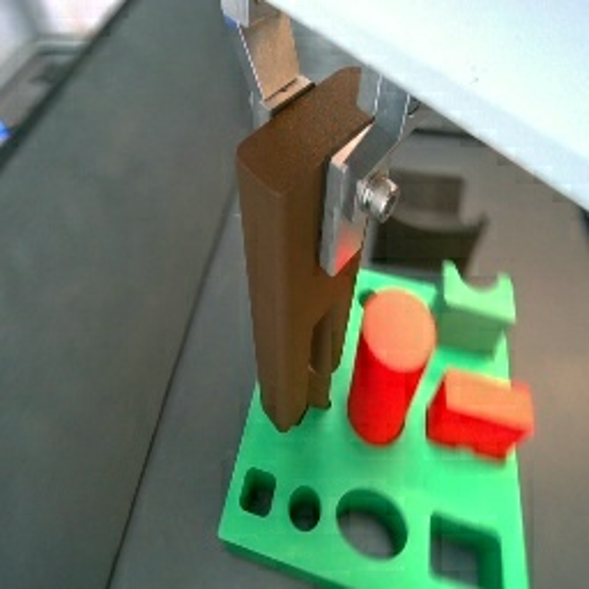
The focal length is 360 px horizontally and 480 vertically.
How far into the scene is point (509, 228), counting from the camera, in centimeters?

It's 48.5 centimeters away.

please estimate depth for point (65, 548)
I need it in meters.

Somewhere near 0.291 meters.

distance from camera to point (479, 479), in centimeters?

Close to 29.1 centimeters.

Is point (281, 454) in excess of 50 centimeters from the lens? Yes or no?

no

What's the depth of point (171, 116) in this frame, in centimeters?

About 47.4 centimeters.

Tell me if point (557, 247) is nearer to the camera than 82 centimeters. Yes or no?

yes

